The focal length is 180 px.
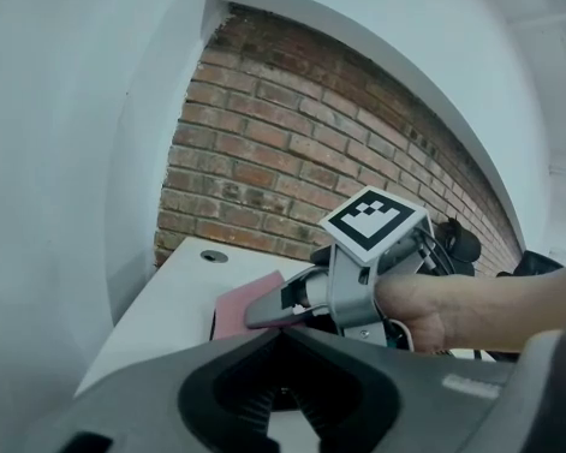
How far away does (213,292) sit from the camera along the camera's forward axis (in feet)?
0.945

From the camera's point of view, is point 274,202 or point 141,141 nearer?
point 141,141

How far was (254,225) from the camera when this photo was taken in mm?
516

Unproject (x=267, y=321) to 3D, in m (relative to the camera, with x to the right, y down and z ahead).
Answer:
(-0.014, 0.088, 0.154)

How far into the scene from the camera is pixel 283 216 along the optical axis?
0.530 metres

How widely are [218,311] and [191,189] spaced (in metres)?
0.367

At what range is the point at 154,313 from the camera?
198 millimetres

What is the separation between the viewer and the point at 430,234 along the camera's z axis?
13.2 cm

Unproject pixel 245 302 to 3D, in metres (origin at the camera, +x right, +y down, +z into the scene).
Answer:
(-0.044, 0.090, 0.201)

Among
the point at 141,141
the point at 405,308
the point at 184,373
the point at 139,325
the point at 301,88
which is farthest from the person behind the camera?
the point at 301,88

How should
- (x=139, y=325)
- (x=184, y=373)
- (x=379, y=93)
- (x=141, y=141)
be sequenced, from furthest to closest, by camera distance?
(x=379, y=93) > (x=141, y=141) > (x=139, y=325) > (x=184, y=373)

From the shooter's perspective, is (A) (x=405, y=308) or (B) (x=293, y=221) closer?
(A) (x=405, y=308)

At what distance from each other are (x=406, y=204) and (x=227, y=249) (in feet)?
1.443

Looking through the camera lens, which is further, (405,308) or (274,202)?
(274,202)

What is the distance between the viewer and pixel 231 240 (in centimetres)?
51.1

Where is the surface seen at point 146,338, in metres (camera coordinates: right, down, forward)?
(-0.160, 0.128, 0.157)

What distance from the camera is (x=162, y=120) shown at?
1.166 feet

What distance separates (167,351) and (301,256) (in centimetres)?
46.2

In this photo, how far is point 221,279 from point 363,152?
0.549 m

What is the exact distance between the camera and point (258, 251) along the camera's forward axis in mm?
538

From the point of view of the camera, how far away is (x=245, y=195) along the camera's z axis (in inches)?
19.38

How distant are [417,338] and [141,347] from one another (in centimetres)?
26.2

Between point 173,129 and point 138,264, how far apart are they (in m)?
0.376
